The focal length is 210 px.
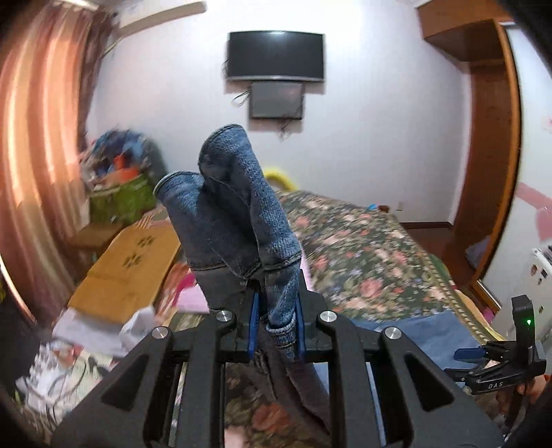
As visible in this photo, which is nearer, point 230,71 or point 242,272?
point 242,272

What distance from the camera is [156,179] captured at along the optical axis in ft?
4.873

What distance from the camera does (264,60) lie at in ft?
3.902

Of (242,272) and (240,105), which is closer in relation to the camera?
(242,272)

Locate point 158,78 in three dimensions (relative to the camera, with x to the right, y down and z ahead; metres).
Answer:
(-0.957, -1.175, 1.224)

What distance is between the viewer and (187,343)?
6.7cm

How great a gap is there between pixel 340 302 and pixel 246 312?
40.8 centimetres

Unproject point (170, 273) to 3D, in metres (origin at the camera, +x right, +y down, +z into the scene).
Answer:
(-0.360, 0.172, 0.640)

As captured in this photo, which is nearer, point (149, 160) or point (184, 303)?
point (184, 303)

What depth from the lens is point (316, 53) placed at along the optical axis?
1.173 m

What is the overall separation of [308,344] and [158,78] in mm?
1941

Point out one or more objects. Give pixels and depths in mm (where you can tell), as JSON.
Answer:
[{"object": "pants", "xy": [238, 207]}, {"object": "curtain", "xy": [41, 155]}, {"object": "wardrobe", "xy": [483, 172]}, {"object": "wooden bench", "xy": [128, 265], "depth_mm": 594}]

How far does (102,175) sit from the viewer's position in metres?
1.164

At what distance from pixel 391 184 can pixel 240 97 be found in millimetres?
1486

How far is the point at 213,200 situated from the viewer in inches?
4.16

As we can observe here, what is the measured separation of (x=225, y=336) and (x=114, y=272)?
729 mm

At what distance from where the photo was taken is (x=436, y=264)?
0.532 meters

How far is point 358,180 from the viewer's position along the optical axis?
1700 mm
